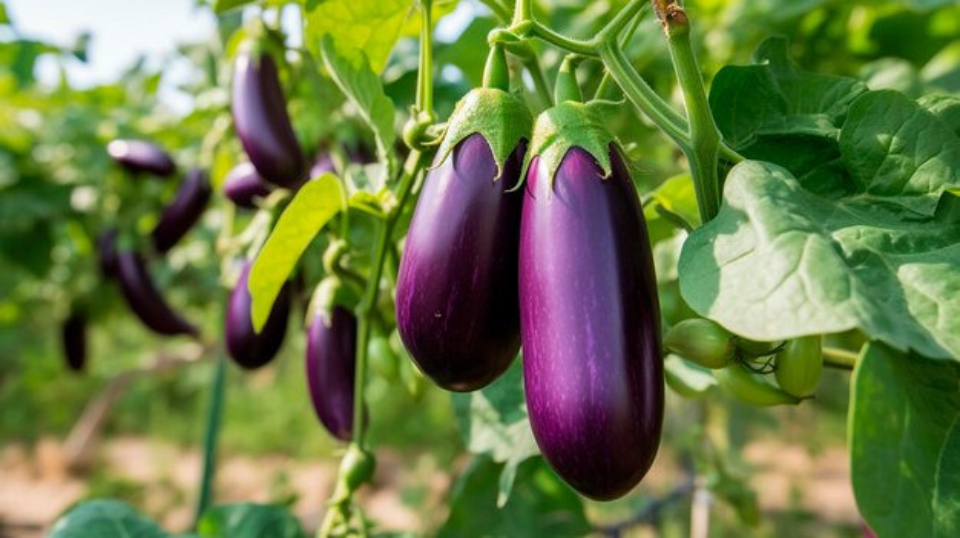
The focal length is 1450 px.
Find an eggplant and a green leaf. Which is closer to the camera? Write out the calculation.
Eggplant: pixel (591, 324), depth ≈ 62.5 cm
Green leaf: pixel (778, 98), depth ≈ 78.4 cm
Compare the depths: 62.5 < 78.4
Closer: eggplant
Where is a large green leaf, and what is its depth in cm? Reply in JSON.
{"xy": [292, 241], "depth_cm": 77.1}
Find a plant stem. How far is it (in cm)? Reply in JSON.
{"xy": [212, 436], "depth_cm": 125.0}
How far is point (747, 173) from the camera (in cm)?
65.9
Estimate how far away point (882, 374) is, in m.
0.598
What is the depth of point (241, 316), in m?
0.932
